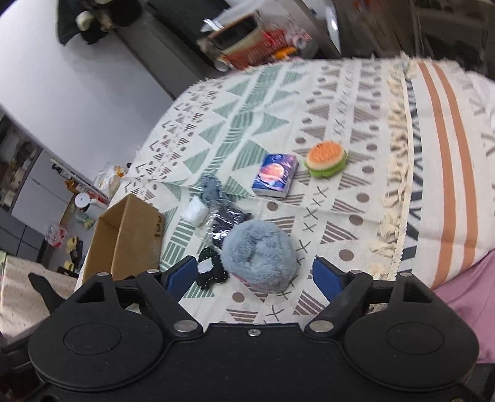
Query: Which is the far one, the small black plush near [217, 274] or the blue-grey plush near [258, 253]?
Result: small black plush
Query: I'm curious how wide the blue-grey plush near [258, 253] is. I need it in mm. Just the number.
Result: 92
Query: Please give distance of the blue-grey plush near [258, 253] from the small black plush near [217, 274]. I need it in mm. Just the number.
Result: 94
